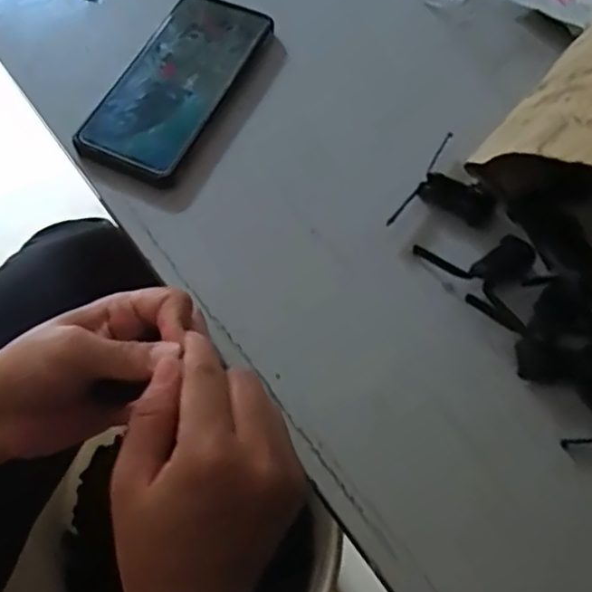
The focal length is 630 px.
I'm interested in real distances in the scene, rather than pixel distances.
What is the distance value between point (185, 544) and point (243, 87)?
311 mm

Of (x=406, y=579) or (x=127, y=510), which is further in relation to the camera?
(x=406, y=579)

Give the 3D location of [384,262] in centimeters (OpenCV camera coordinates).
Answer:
(5.3, -2.3, 39.7)

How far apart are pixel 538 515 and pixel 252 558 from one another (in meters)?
0.17

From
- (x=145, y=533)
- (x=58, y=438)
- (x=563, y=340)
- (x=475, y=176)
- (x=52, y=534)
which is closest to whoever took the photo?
(x=145, y=533)

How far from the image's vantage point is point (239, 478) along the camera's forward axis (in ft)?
0.83

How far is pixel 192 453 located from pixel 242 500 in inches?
1.03

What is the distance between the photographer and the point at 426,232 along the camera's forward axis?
0.40 meters

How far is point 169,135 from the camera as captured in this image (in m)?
0.41

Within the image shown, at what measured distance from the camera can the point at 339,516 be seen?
0.34 meters

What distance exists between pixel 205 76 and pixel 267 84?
4.9cm

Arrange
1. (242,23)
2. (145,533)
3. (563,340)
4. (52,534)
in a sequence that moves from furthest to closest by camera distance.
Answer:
(52,534)
(242,23)
(563,340)
(145,533)

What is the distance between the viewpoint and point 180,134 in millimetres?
416

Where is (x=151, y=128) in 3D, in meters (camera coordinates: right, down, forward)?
(-0.100, -0.116, 0.414)

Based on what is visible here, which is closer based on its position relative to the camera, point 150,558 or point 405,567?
point 150,558

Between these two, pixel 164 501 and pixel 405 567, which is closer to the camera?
pixel 164 501

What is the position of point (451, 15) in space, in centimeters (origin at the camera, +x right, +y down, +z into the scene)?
(12.3, -22.5, 49.1)

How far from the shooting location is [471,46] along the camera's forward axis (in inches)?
18.97

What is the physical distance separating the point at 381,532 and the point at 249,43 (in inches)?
13.13

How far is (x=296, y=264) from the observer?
1.316ft

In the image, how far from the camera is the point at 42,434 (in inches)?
12.53

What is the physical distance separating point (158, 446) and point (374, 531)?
0.429ft

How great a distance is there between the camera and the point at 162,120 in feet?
1.38
